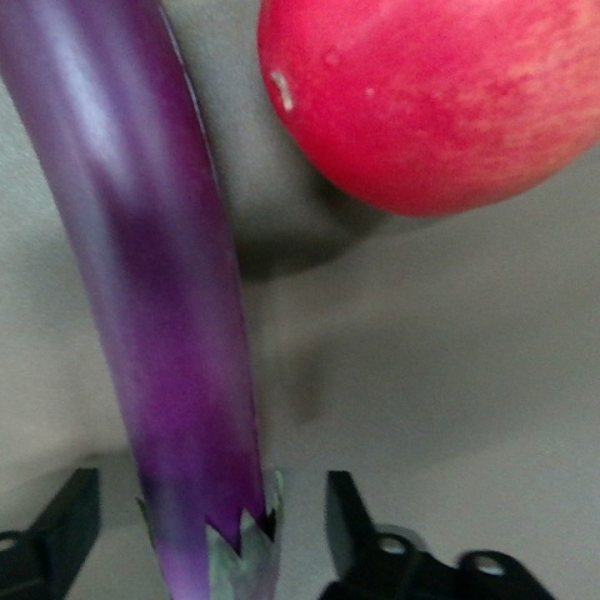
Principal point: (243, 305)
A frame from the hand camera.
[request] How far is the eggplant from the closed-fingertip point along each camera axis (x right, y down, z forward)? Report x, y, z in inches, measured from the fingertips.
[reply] (-0.4, -2.7, -2.0)
